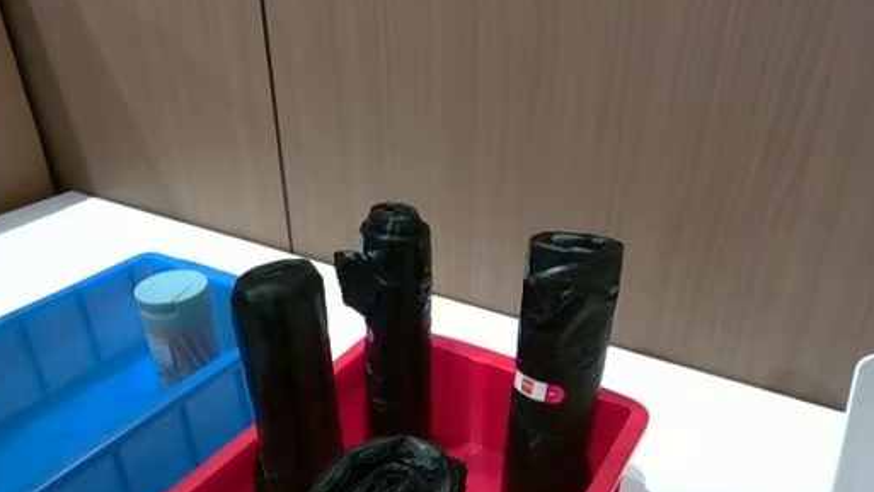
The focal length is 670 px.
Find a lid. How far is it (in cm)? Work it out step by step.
Pixel: (172, 298)
Edges: (135, 297), (208, 297)
Size in the image = 208 − 135 = 73 px
Actual size ≈ 4.7 cm
Distance from the camera = focal length × actual size ÷ size in the image = 670 × 4.7 ÷ 73 = 43.1 cm
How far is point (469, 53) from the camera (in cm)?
49.7
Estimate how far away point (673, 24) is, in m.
0.415
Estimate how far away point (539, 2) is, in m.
0.453
